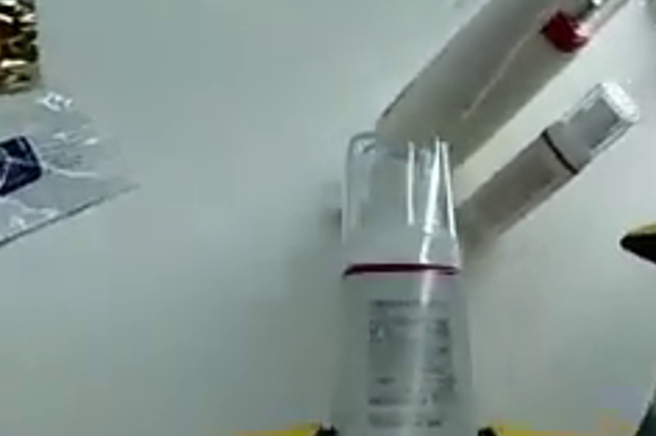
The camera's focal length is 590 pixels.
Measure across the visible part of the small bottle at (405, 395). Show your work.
Physical span ≈ 2.6 cm
Edge pixels: (337, 395), (471, 395)
Span in pixels = 471 - 337 = 134 px
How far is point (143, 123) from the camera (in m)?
0.260
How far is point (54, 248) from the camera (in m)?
0.200
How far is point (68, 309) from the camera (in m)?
0.190
